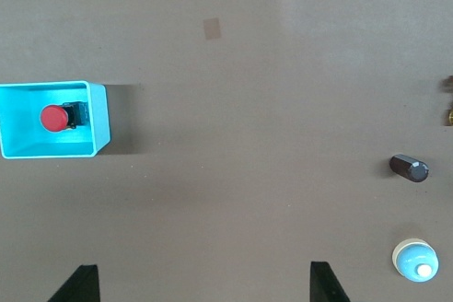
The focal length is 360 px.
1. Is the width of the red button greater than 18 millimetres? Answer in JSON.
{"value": true}
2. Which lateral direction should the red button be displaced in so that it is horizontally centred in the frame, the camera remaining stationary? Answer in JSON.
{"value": "right"}
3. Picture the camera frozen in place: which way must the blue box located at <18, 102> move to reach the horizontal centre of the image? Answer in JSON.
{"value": "right"}
